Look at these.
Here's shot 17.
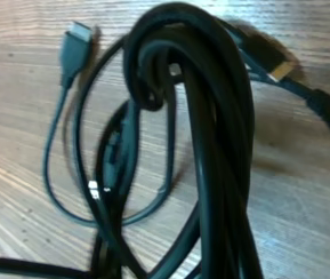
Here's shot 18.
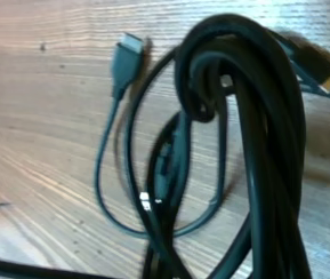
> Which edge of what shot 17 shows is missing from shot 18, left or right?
Right
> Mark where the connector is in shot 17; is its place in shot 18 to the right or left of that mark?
Right
